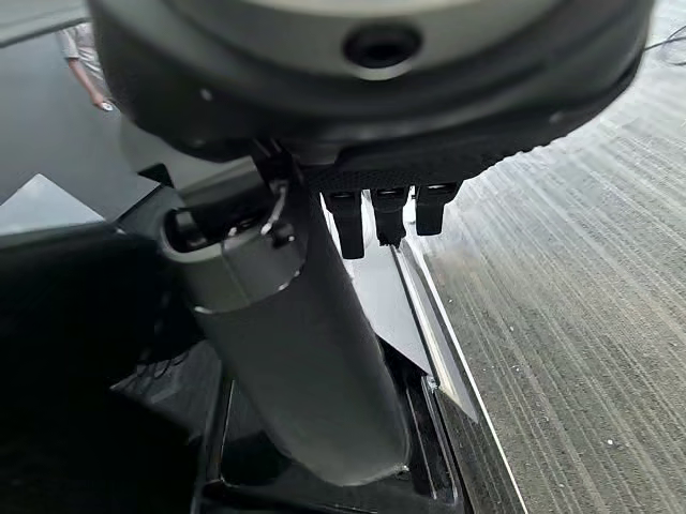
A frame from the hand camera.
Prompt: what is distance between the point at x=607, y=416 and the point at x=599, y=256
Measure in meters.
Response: ~0.319 meters

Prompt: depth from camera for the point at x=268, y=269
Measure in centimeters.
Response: Somewhere near 6.4 centimeters.

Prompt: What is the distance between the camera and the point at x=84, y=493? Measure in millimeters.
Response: Its depth is about 75 millimeters.

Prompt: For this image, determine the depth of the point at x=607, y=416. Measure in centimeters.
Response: Roughly 52.6 centimeters.

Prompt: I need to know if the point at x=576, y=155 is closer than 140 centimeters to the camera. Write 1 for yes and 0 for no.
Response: 1

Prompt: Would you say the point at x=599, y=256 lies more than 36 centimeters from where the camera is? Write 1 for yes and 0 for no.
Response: 1

